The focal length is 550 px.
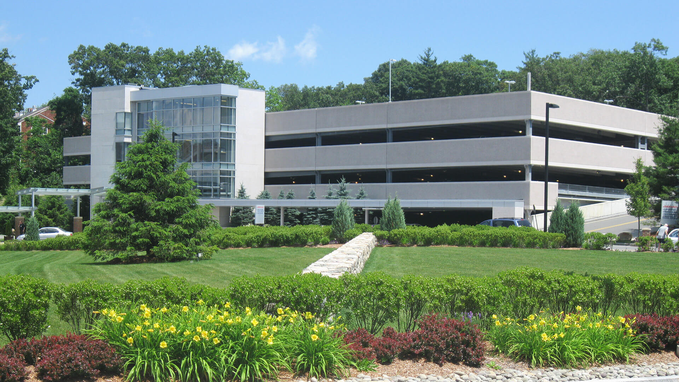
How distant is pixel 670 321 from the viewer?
8133mm

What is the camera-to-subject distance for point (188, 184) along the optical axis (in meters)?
21.2

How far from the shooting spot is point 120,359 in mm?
6402

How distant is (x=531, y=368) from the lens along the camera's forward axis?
721cm

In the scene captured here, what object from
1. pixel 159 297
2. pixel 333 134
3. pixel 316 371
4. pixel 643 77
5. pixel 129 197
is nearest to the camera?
pixel 316 371

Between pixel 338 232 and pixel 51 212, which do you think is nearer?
pixel 338 232

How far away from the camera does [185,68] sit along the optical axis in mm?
70688

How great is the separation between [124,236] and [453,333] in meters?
15.7

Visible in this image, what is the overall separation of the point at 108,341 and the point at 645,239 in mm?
22649

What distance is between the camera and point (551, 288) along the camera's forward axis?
29.8 feet

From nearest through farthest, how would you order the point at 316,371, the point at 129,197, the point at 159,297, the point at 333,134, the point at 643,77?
the point at 316,371 → the point at 159,297 → the point at 129,197 → the point at 333,134 → the point at 643,77

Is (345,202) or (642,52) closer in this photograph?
(345,202)

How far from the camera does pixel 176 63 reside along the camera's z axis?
71.1 meters

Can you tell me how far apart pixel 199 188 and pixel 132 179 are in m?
24.4

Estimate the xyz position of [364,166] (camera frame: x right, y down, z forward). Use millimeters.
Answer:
(2055, -1997, 45000)

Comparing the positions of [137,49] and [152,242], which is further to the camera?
[137,49]

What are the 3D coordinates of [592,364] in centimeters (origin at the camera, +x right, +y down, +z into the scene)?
(341, 234, 737)

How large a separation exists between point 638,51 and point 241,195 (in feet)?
157

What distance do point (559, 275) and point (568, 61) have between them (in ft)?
245

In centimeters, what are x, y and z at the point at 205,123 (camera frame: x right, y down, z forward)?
(-1098, -556, 4478)

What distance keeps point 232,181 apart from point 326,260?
32839 mm

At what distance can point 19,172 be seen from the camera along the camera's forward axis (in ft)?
210

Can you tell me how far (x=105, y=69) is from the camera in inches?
2697
